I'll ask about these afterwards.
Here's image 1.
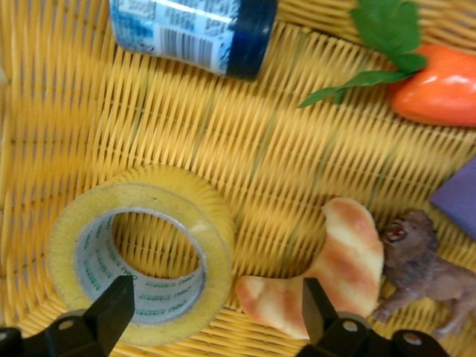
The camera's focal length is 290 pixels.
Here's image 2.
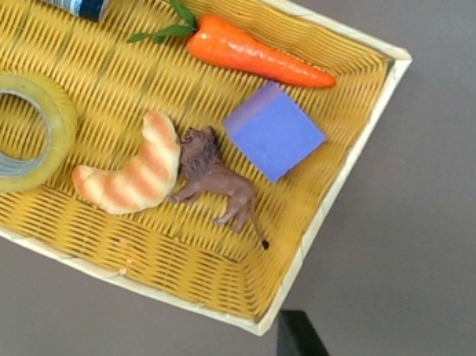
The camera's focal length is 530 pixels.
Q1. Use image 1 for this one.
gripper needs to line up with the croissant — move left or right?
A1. right

